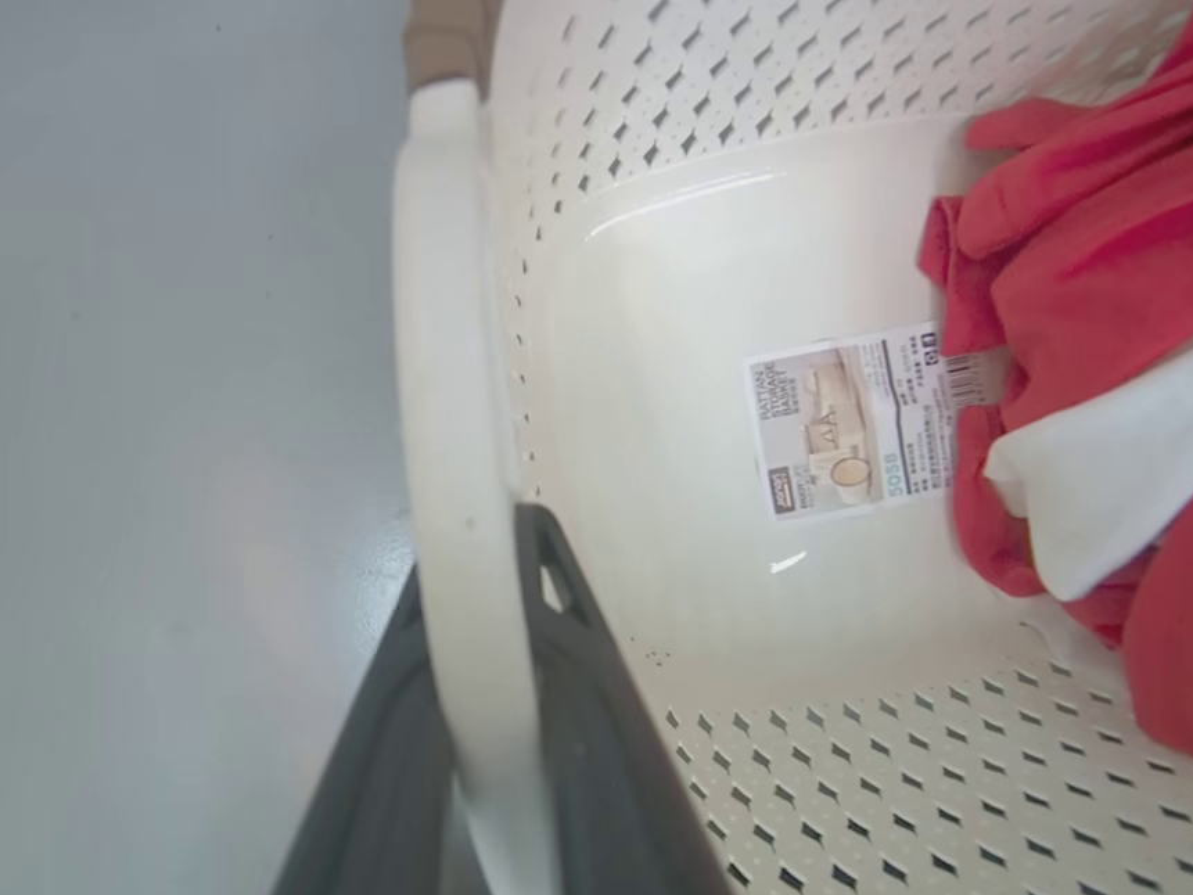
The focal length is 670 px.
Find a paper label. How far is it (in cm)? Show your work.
Pixel: (858, 396)
Edge pixels: (864, 336), (895, 503)
Apparent span = √((895 - 864)² + (503 - 336)²) = 170 px
Actual span ≈ 5.8 cm
Distance = focal length · actual span / apparent span = 670 · 5.8 / 170 = 22.9 cm
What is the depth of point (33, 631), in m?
0.206
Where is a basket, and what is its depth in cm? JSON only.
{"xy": [660, 205], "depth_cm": 20.8}
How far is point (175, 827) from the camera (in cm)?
21.3
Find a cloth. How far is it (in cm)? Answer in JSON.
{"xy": [1171, 189], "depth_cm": 15.1}
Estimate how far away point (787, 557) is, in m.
0.223
